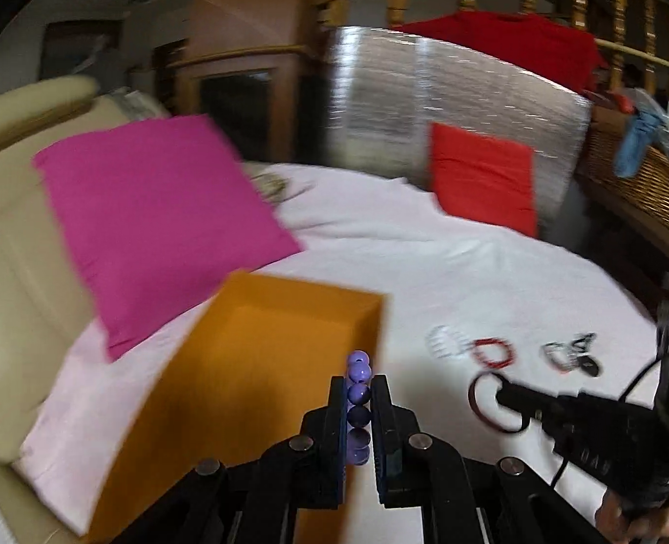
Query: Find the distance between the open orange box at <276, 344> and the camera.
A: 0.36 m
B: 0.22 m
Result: A
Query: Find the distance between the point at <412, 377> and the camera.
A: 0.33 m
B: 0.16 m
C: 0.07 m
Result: A
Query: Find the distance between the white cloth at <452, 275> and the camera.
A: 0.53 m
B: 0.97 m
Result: A
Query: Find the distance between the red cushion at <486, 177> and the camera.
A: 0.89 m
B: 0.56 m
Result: A
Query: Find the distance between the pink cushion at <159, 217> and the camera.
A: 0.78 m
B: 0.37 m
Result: B
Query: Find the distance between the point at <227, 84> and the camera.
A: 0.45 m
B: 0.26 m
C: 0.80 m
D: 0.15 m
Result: C
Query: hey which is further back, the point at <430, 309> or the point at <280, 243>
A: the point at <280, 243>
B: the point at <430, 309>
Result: A
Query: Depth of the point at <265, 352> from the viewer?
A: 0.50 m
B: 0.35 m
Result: B
